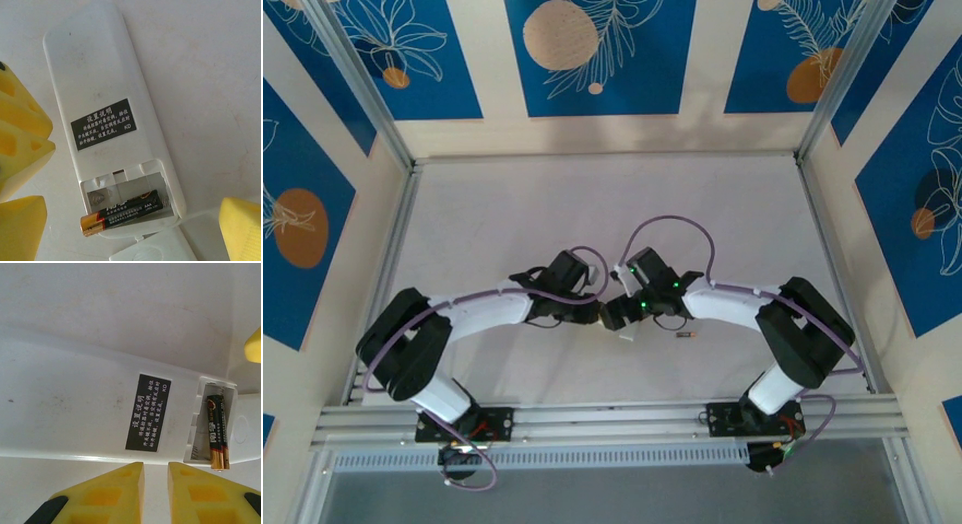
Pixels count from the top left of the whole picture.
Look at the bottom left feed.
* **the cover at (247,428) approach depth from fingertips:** 5.6 cm
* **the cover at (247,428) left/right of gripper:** right
